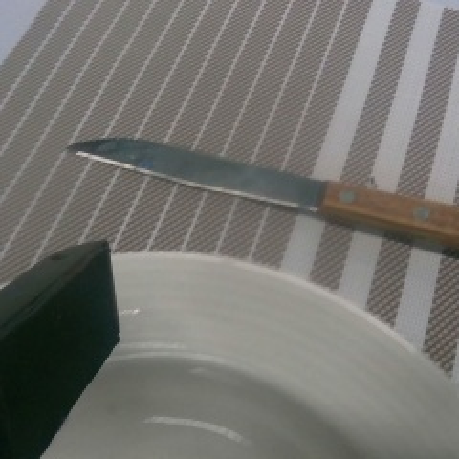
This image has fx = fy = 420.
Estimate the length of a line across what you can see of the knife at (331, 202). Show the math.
Actual span ≈ 1.4 cm
Edges: (329, 217), (336, 182)
Span in the image = √((336 - 329)² + (217 - 182)²) = 36 px
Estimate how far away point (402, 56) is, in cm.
18.9
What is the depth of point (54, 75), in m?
0.19
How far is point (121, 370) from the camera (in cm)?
11.8
